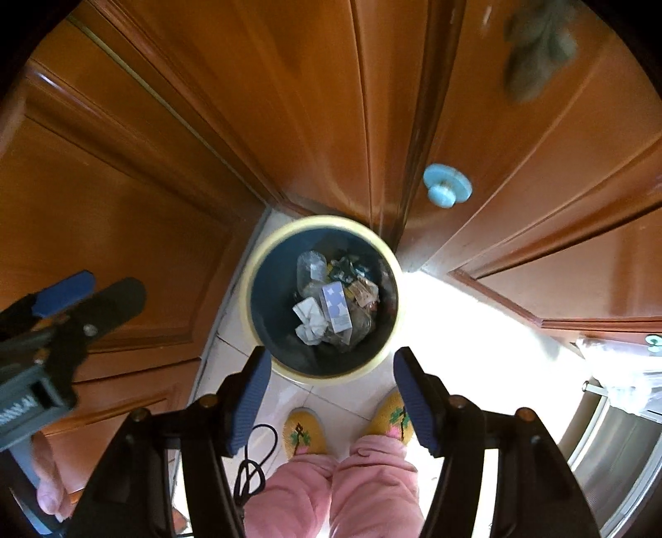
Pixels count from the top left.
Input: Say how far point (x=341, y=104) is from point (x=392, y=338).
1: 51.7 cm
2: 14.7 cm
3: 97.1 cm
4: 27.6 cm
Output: 4
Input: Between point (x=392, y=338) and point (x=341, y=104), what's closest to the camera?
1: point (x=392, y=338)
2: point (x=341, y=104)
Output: 2
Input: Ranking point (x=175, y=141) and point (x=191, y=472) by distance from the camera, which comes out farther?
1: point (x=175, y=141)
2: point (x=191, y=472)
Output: 1
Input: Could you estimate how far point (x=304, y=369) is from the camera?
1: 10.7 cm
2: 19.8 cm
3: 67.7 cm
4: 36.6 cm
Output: 4
